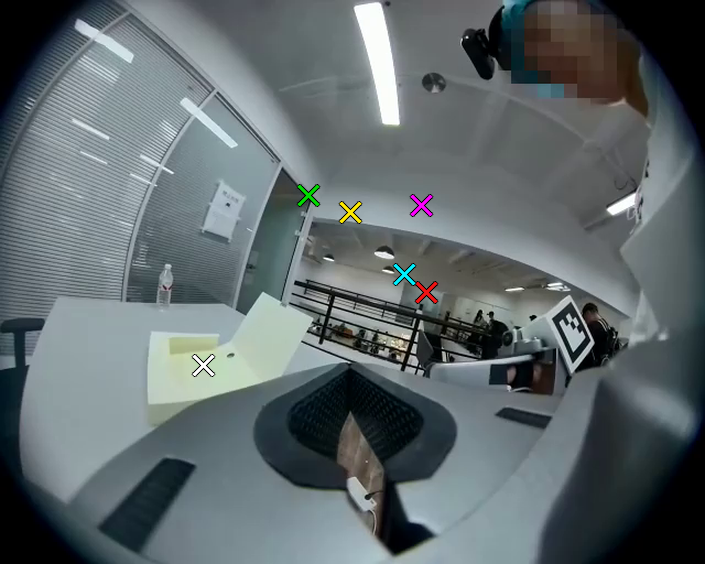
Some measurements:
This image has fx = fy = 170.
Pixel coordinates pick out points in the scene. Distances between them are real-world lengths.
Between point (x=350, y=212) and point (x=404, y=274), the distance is 11.5 feet.
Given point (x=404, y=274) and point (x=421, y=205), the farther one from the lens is point (x=404, y=274).
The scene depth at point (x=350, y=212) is 8.1 feet.
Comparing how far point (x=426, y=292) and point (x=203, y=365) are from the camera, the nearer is point (x=203, y=365).
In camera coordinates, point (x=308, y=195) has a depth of 7.7 feet.
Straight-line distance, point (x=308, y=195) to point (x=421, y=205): 5.6 feet.
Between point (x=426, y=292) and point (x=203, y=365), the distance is 20.1 feet.
